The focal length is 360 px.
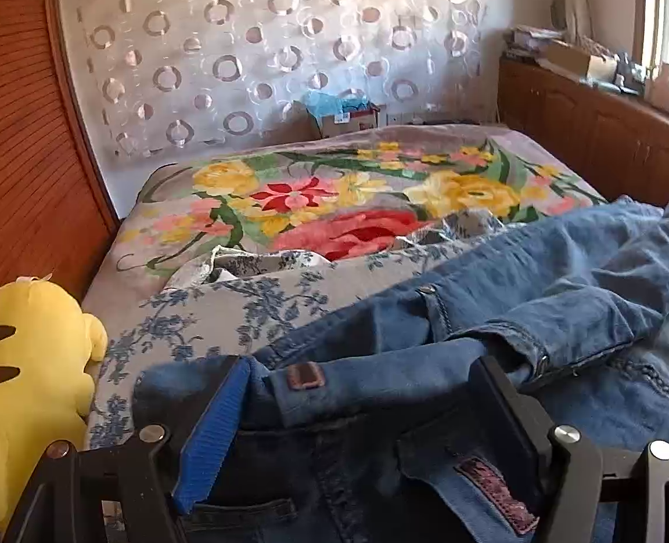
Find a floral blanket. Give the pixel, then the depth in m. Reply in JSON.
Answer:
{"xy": [345, 207], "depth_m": 0.863}

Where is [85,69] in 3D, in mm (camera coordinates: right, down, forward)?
(-1269, -999, 1253)

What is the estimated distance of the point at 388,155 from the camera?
3.502ft

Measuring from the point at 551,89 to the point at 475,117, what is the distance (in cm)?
54.0

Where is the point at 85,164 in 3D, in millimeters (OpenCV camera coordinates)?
(-711, -299, 803)

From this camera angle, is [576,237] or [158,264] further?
[158,264]

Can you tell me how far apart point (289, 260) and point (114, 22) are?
5.310 feet

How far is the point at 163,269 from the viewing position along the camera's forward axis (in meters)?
0.643

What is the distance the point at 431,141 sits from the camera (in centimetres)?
114.1

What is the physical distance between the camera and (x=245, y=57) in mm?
1467

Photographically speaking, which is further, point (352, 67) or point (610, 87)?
point (352, 67)

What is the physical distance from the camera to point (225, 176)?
3.322ft

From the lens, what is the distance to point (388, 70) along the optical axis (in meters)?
1.630

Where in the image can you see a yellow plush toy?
(20, 382)

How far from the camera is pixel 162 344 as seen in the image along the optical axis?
0.797 feet

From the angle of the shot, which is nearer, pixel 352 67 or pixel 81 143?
pixel 81 143

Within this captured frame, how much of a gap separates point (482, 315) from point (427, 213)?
627mm

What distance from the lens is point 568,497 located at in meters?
0.046

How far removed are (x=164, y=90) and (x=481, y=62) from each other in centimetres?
169.1
